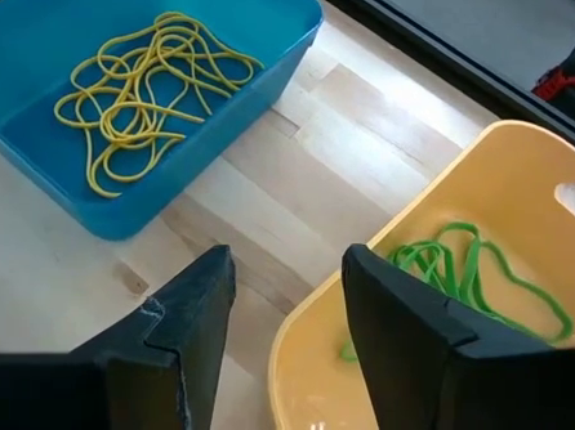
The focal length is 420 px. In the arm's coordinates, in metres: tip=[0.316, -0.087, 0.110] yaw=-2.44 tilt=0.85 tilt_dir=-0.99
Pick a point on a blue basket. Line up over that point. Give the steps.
Blue basket: pixel (0, 57)
Where the gripper would land: (243, 341)
Error right in the image ≈ -0.139 m
Error up in the image ≈ 0.137 m
Image right, in the arm's axes = (cos(yaw), sin(yaw)) = (cos(-2.44), sin(-2.44)) = (-0.764, -0.645)
Image up, in the arm's axes = (-sin(yaw), cos(yaw)) = (0.645, -0.764)
Move = error right · image right + error up · image up = -0.139 · (-0.764, -0.645) + 0.137 · (0.645, -0.764) = (0.195, -0.015) m
New position = tip + move = (0.316, -0.087) + (0.195, -0.015) = (0.511, -0.102) m
Length of the move = √(0.195² + (-0.015)²) = 0.196 m
Lined up already (within 0.02 m)? 0.196 ≥ 0.02, so no
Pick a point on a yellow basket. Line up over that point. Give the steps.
Yellow basket: pixel (493, 191)
Where the gripper would land: (243, 341)
Error right in the image ≈ 0.144 m
Error up in the image ≈ 0.082 m
Image right, in the arm's axes = (cos(yaw), sin(yaw)) = (cos(-2.44), sin(-2.44)) = (-0.764, -0.645)
Image up, in the arm's axes = (-sin(yaw), cos(yaw)) = (0.645, -0.764)
Move = error right · image right + error up · image up = 0.144 · (-0.764, -0.645) + 0.082 · (0.645, -0.764) = (-0.057, -0.156) m
New position = tip + move = (0.316, -0.087) + (-0.057, -0.156) = (0.259, -0.243) m
Length of the move = √((-0.057)² + (-0.156)²) = 0.166 m
Lined up already (within 0.02 m)? 0.166 ≥ 0.02, so no
